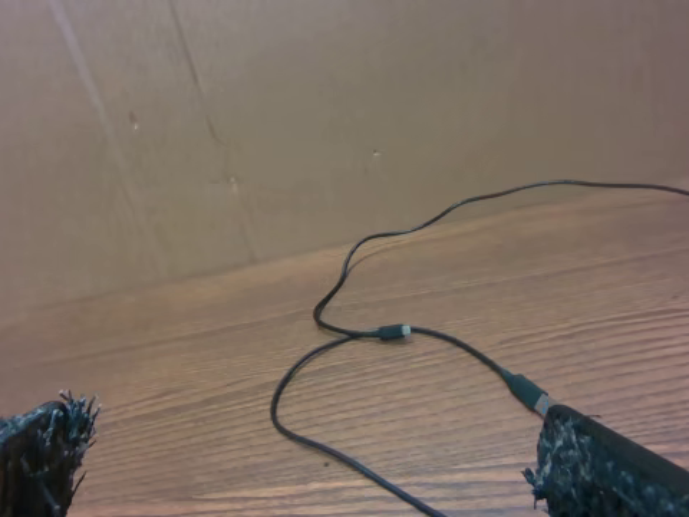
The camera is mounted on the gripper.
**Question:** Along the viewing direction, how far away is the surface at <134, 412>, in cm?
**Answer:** approx. 41.5 centimeters

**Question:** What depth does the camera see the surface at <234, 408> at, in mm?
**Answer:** approx. 391 millimeters

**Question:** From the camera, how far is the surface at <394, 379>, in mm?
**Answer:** approx. 380 millimeters

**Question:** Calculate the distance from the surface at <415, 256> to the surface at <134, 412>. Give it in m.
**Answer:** approx. 0.345 meters

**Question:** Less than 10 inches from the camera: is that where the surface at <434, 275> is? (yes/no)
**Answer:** no

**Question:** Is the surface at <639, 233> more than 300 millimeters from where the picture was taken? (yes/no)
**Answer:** yes

